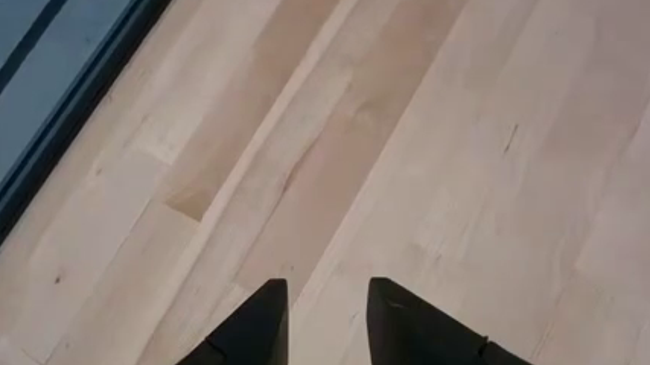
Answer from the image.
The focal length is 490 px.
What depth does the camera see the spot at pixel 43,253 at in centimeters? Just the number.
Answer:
36.9
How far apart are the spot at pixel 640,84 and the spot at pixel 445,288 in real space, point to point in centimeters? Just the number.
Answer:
18.9
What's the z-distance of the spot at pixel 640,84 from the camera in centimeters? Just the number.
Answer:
35.0
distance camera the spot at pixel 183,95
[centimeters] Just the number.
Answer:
40.6
